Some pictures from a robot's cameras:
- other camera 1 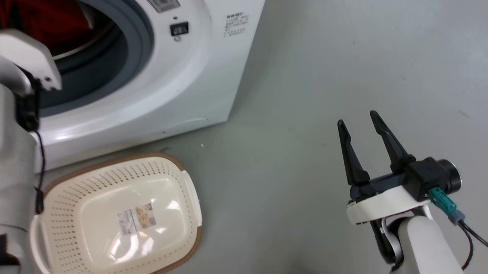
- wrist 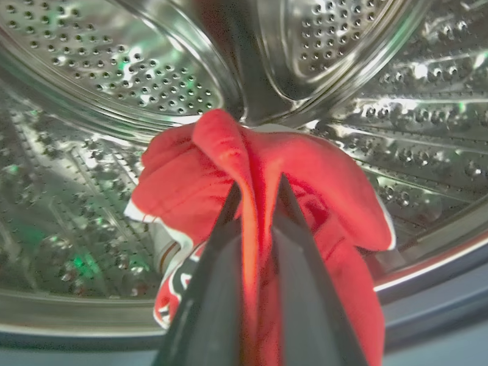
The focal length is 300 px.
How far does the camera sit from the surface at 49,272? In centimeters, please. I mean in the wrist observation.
20
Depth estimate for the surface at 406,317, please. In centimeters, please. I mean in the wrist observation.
17
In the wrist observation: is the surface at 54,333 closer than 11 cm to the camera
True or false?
False
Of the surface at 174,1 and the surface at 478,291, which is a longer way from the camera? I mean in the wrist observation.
surface at 174,1
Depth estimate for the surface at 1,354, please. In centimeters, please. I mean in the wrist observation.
15
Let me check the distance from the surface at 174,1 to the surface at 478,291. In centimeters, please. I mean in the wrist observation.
38
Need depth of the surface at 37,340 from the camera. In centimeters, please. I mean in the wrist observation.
17
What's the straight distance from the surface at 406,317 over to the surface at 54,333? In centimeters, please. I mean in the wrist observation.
20
